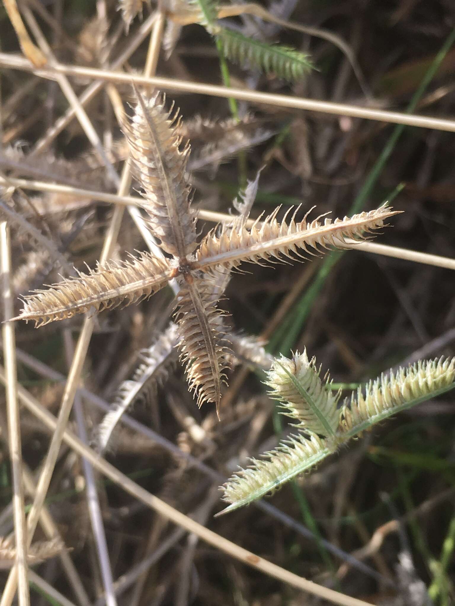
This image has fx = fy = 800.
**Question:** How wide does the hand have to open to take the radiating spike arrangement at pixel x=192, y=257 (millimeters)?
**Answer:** The radiating spike arrangement at pixel x=192, y=257 is approximately 39 mm in width.

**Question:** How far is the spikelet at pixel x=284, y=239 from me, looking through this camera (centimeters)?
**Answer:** The spikelet at pixel x=284, y=239 sits 10.0 cm from the camera.

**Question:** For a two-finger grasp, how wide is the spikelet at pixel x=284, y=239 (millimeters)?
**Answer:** The width of the spikelet at pixel x=284, y=239 is 7 mm.

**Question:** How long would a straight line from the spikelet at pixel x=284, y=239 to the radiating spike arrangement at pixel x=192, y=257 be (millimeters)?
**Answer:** Straight-line distance, the spikelet at pixel x=284, y=239 to the radiating spike arrangement at pixel x=192, y=257: 14 mm.

